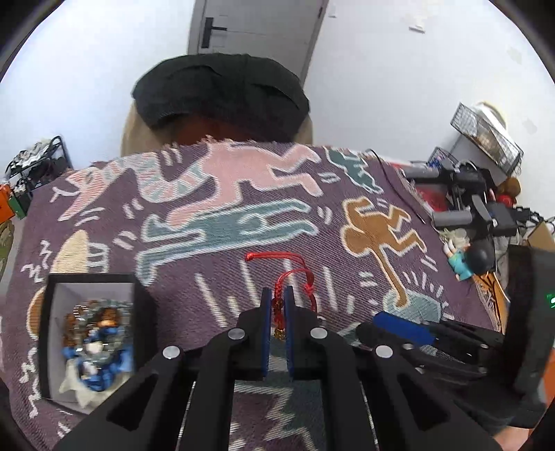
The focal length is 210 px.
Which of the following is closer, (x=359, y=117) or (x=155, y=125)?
(x=155, y=125)

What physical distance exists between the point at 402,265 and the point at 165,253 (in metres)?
0.31

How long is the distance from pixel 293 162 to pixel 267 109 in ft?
0.72

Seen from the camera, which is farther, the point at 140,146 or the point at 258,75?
the point at 258,75

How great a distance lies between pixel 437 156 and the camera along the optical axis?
0.53 metres

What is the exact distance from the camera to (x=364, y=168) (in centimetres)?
41.0

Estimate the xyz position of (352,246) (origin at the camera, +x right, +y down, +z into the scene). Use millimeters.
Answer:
(99, 12, 271)

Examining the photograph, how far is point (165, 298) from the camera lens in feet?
0.59

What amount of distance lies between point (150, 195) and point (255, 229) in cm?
16.0

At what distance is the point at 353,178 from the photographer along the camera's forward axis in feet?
1.26

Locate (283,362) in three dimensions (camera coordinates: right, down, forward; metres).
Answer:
(0.005, 0.112, 0.168)

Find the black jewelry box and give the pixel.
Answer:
[90,337]

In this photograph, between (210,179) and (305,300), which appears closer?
(305,300)

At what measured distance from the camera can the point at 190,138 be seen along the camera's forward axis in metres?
0.42

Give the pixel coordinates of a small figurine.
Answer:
(465, 260)

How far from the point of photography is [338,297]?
0.22 m

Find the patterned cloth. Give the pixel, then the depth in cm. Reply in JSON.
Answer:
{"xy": [243, 229], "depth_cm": 25.3}

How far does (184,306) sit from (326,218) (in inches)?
8.51

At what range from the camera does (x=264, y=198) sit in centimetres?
29.5

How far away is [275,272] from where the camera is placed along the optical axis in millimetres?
226

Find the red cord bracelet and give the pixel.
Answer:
(292, 278)
